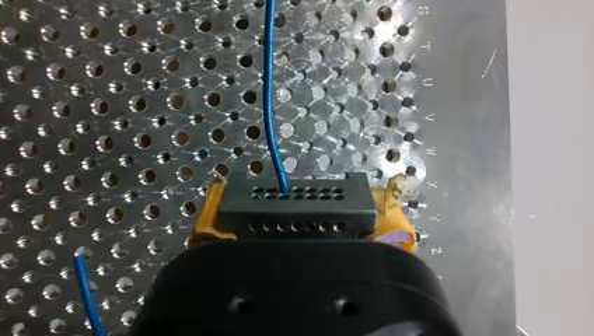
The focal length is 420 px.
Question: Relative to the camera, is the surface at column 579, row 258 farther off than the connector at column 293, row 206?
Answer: Yes

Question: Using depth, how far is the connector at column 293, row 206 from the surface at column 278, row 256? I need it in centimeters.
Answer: Around 3.0 cm.

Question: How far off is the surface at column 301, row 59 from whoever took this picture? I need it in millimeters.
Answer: It's roughly 236 mm from the lens.

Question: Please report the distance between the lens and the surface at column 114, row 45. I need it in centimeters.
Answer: 22.6 cm from the camera.

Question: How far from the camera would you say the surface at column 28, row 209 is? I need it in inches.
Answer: It's about 9.1 in away.

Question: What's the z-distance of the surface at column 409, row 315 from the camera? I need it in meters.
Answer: It's 0.071 m away.

